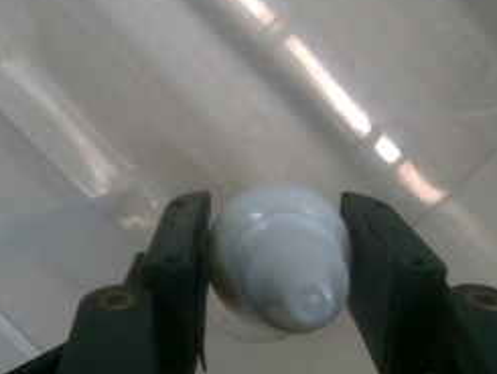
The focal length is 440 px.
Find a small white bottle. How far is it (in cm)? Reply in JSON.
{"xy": [280, 267], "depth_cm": 7.8}
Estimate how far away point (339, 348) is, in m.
0.190
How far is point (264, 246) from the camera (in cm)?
8.2
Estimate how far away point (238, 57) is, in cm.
17.7
